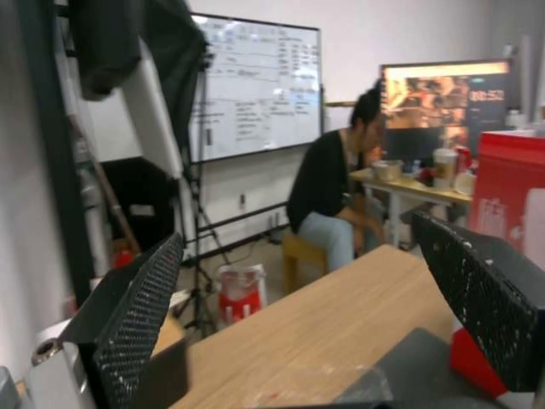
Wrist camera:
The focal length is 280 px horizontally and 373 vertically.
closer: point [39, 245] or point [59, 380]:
point [59, 380]
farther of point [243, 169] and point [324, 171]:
point [243, 169]
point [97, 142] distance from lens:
2.16 meters
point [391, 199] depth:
1.52 meters
